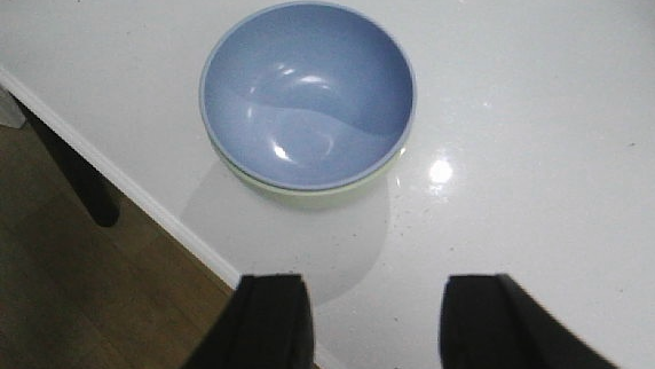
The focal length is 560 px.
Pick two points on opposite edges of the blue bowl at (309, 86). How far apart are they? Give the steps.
Physical size ≈ 13.4 cm
Opposite edges: (200, 97), (413, 97)
Size in pixels = 413 - 200 = 213 px
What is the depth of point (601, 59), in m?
0.48
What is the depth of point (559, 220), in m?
0.39
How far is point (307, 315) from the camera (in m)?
0.11
